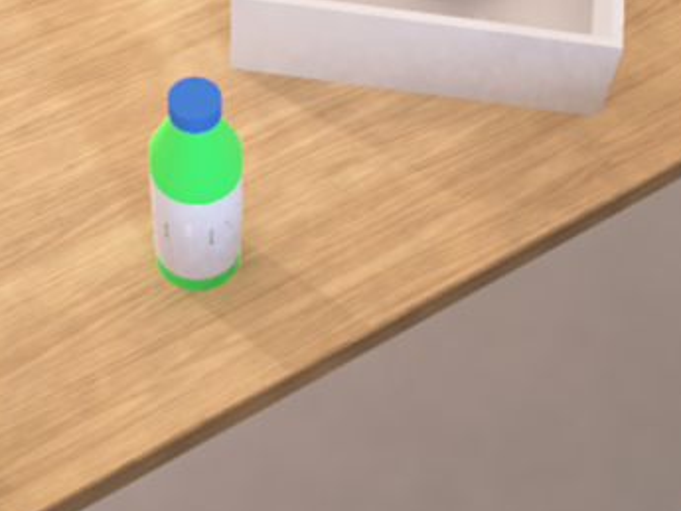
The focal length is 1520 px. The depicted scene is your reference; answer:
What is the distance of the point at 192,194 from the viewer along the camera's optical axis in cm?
87.4

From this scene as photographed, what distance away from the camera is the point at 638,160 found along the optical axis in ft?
3.43

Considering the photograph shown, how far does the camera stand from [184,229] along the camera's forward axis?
0.91m

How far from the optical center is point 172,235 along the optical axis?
36.17 inches

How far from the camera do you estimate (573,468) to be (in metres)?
1.61

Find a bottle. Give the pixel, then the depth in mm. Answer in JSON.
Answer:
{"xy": [196, 188], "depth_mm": 870}

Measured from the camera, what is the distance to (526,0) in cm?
111.1

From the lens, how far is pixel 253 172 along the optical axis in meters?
1.02

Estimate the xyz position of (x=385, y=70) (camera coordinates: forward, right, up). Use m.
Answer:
(1.046, 0.031, 0.127)

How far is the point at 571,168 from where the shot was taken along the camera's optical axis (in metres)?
1.04
